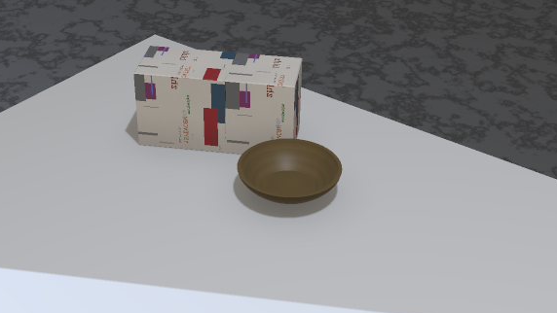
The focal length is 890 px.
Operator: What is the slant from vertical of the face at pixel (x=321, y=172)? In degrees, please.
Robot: 51
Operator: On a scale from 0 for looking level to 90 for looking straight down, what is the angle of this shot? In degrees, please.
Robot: 34
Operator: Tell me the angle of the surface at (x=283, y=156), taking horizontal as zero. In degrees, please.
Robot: 43
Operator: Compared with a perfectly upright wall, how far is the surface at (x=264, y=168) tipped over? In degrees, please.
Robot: 53
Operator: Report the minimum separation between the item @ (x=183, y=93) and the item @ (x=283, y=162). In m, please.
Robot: 0.004
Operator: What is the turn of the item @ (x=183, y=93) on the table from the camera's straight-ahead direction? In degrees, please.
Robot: 83
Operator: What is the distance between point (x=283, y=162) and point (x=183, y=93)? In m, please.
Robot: 0.106
